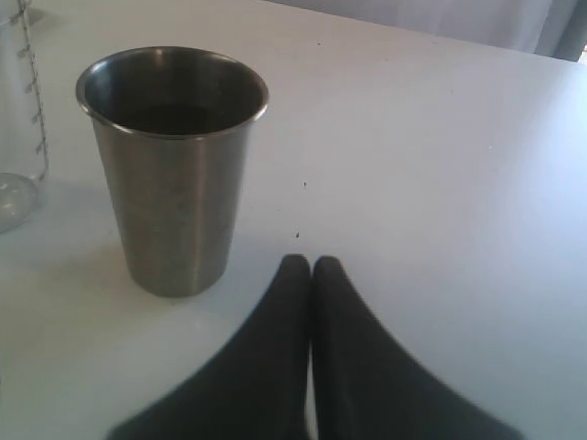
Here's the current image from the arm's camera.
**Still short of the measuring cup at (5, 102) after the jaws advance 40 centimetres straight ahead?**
no

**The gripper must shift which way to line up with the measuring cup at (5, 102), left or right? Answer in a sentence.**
With respect to the fingers, the measuring cup at (5, 102) is located on the left.

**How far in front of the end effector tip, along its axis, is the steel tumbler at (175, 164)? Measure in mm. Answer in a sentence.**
The forward offset of the steel tumbler at (175, 164) from the gripper's fingertips along the gripper's axis is 109 millimetres.

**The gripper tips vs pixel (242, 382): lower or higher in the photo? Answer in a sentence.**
The gripper tips are higher in the photo.

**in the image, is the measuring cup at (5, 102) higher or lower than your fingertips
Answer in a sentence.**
In the image, the measuring cup at (5, 102) appears higher than the fingertips.

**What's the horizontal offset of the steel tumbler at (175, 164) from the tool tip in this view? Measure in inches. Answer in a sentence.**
The left/right displacement of the steel tumbler at (175, 164) relative to the tool tip is 2 inches to the left.

